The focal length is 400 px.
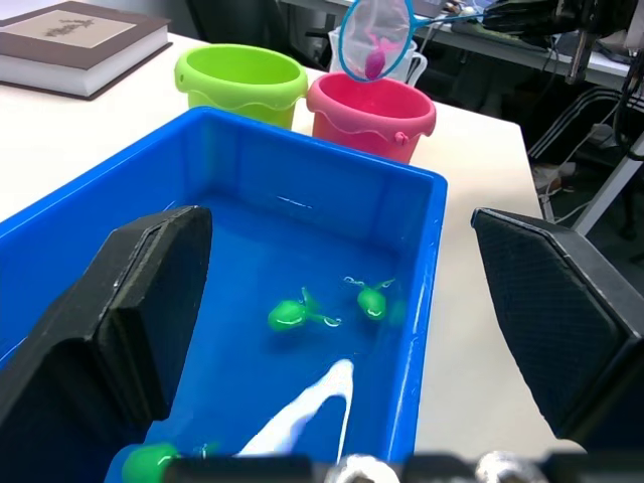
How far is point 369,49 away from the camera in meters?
0.362

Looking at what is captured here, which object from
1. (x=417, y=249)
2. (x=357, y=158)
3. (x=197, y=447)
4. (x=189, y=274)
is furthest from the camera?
(x=357, y=158)

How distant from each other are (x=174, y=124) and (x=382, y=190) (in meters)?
0.157

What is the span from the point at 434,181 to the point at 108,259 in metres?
0.242

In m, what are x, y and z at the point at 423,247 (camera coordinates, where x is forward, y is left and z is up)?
(0.219, -0.057, -0.004)

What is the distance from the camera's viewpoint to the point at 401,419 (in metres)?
0.139

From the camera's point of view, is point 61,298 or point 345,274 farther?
point 345,274

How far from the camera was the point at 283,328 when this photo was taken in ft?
0.758

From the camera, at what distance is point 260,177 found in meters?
0.314

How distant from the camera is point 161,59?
628mm

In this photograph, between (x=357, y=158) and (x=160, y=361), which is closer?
(x=160, y=361)

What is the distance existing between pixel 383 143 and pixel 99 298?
0.292 metres

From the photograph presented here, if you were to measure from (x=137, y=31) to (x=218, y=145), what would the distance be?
40.6 centimetres

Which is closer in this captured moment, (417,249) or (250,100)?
(417,249)

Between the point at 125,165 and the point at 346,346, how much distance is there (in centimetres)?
17.2

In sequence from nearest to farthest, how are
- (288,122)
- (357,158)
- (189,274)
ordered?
1. (189,274)
2. (357,158)
3. (288,122)

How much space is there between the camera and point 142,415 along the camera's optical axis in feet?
0.215

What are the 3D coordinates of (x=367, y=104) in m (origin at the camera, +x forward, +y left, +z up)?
(0.409, -0.050, 0.140)

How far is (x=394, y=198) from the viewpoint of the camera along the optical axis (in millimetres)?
288

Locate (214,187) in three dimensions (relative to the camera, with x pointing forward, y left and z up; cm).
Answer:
(32.6, 8.6, 4.3)

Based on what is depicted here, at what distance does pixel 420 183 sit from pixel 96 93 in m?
0.435

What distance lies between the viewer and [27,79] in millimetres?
472

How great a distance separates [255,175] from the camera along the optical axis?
0.315 meters
